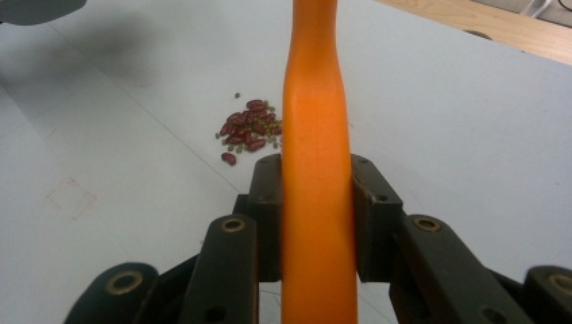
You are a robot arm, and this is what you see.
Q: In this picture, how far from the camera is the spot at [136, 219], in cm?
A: 23.5
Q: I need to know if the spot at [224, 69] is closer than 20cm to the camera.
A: No.
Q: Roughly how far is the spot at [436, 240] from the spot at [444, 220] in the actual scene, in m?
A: 0.170
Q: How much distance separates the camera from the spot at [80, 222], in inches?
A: 9.4
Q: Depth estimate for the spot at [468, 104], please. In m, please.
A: 0.267
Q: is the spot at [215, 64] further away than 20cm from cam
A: Yes.
